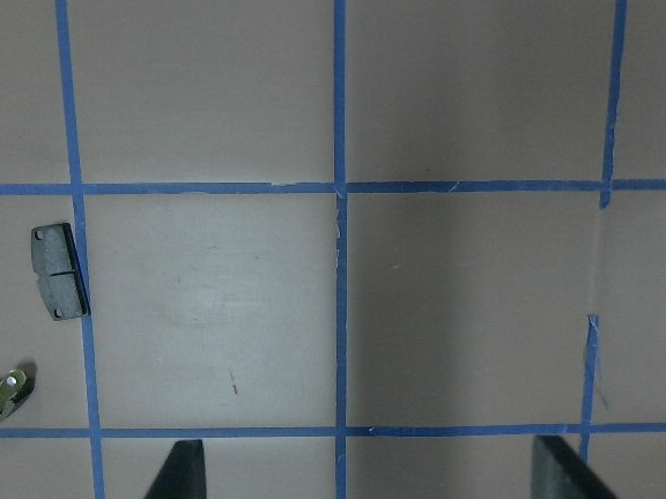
[request] Estimate the camera's range to the surface at (75, 209). Report lengths in meters.
[reply] That's 0.482m.
[request] Quick check: how far is the surface at (75, 209) from the surface at (414, 303)? Report lengths in meters.
[reply] I'd say 0.323m.
[request] So how far away from us is the surface at (19, 177) in this picture? Report lengths in meters.
[reply] The depth is 0.475m.
[request] Tell me how far into the scene the surface at (414, 303) sits, measured from the camera. Report lengths in meters.
[reply] 0.505m.
[request] What depth would a depth sensor at the camera report for the surface at (556, 91)? Report lengths in meters.
[reply] 0.478m or so.
[request] Tell me how far into the scene the surface at (301, 164) sits, measured from the camera. Report lengths in meters.
[reply] Maybe 0.481m.
